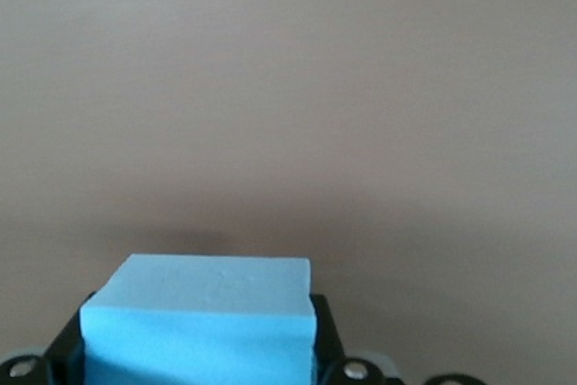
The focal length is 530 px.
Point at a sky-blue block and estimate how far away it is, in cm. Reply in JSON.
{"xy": [201, 340], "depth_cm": 12.6}
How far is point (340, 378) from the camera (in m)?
0.112
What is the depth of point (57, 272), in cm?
21.3
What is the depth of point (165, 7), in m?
0.208
